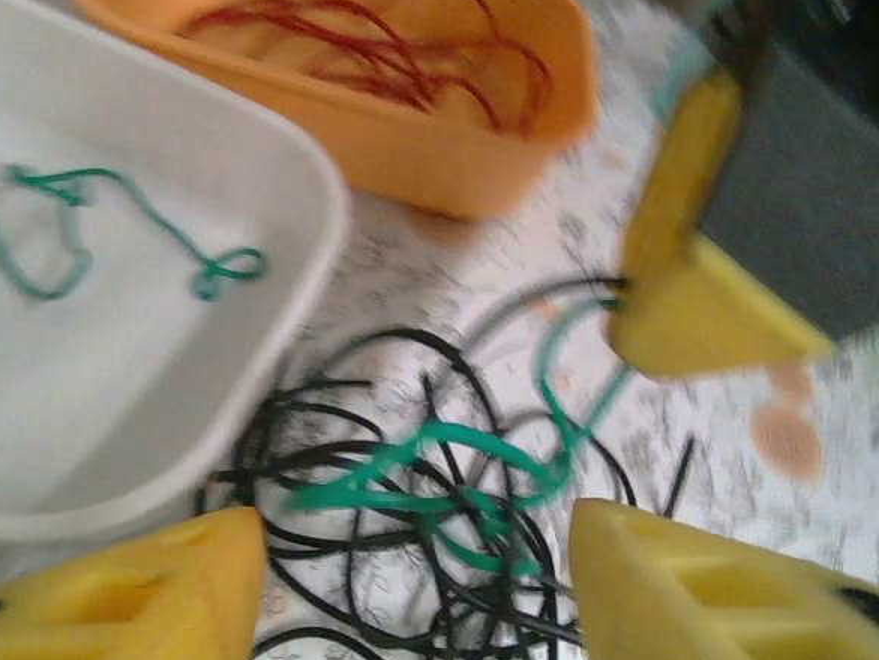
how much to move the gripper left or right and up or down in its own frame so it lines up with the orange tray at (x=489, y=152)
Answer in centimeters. Aligning the claw with the orange tray at (x=489, y=152) in the gripper frame takes 3.4 centimeters right and 2.7 centimeters up.
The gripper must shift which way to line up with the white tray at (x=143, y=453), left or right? Left for the white tray at (x=143, y=453).
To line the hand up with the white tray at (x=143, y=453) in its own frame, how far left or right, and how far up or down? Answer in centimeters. To line the gripper up with the white tray at (x=143, y=453) in its own frame, it should move 9.5 centimeters left and 6.2 centimeters down.
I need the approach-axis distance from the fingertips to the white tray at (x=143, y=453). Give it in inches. 3.8 inches forward.
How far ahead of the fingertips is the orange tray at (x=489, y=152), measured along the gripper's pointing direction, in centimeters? It's 18.6 centimeters.
